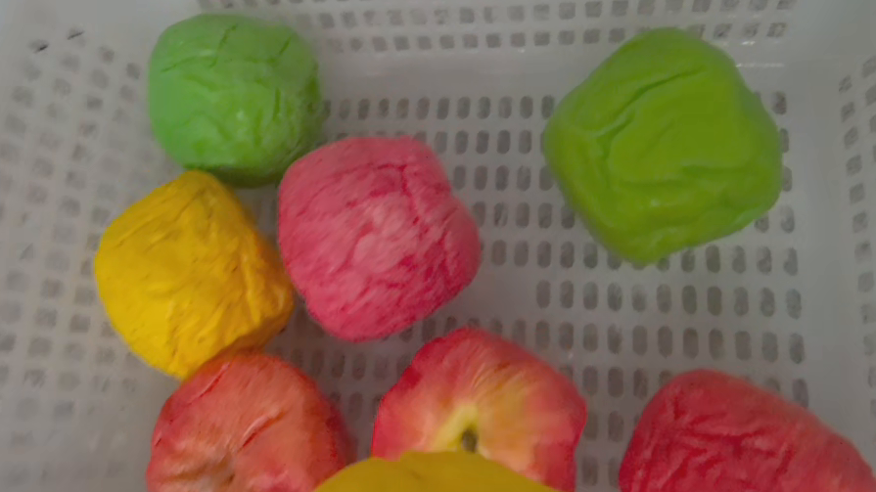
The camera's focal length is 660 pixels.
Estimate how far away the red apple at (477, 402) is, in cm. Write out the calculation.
Actual size ≈ 6.3 cm
Endpoints: (393, 386), (584, 423)
Size in pixels = √((584 − 393)² + (423 − 386)²) = 195 px
Depth = focal length × actual size / size in pixels = 660 × 6.3 / 195 = 21.3 cm
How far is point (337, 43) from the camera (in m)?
0.31
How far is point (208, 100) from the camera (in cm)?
25.7
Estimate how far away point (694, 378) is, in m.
0.22
